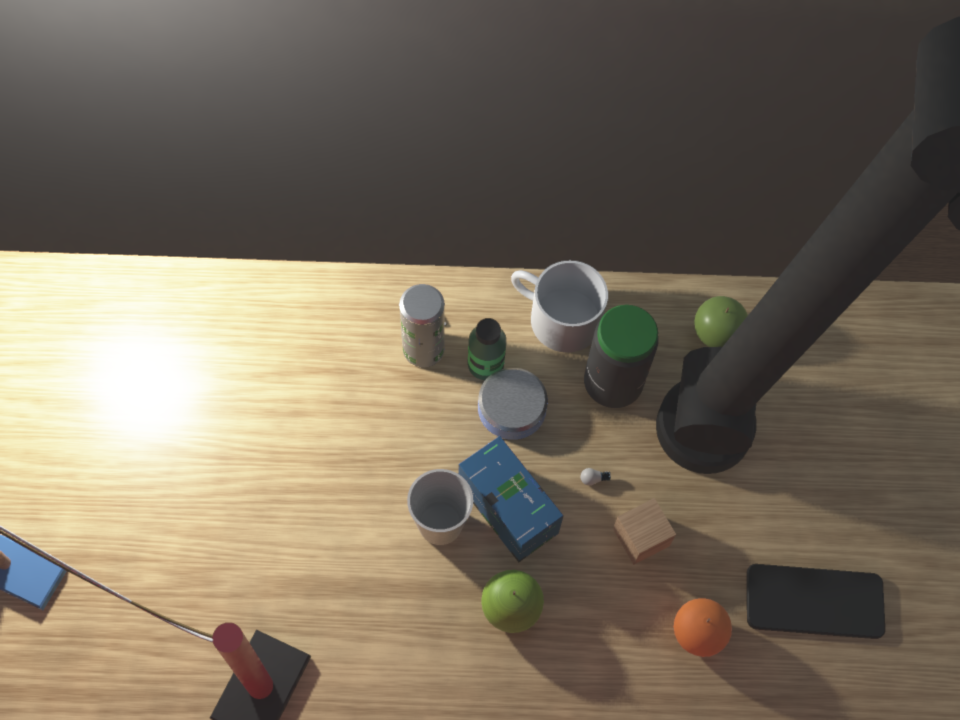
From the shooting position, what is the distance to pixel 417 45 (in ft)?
5.794

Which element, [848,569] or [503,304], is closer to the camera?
[848,569]

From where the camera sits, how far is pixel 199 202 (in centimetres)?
215.1

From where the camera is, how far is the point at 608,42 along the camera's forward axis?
1750 mm

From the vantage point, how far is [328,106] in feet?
6.228

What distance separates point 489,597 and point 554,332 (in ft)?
1.128

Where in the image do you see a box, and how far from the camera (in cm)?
(510, 499), 154.0 cm

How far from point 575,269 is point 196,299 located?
1.593 ft

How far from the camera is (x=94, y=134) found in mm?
1978

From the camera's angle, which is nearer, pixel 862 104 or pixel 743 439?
pixel 743 439

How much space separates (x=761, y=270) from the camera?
7.596 feet

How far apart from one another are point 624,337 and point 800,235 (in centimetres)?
77.3

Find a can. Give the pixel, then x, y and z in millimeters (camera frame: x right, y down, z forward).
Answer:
(422, 325), at (-67, -40, 1568)

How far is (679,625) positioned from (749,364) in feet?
1.053

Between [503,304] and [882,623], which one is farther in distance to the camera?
[503,304]

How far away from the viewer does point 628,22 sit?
5.617 ft

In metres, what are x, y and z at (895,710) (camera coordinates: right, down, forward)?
(0.474, 0.400, 1.527)

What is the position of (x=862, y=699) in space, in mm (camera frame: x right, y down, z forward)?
(437, 388, 1531)

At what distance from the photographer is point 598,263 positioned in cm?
230.7
